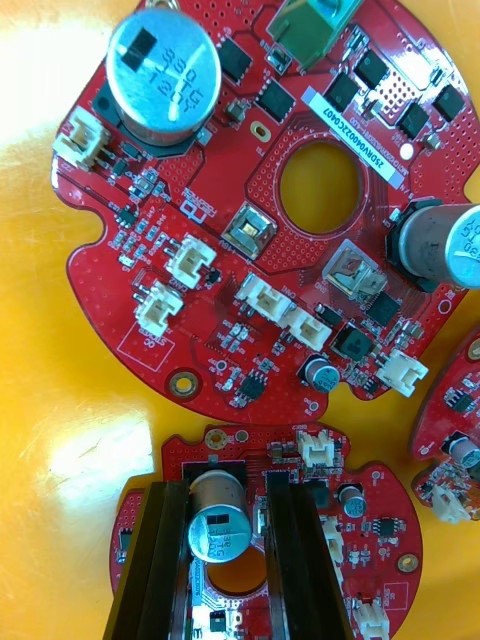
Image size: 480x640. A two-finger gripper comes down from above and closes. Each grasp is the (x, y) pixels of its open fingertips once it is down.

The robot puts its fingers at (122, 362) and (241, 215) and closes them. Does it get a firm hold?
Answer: Yes

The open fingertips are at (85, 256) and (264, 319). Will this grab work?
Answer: No

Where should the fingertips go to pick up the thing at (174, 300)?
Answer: [[124, 367], [229, 198]]

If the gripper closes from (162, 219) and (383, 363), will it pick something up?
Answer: No

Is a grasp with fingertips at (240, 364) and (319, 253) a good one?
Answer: Yes

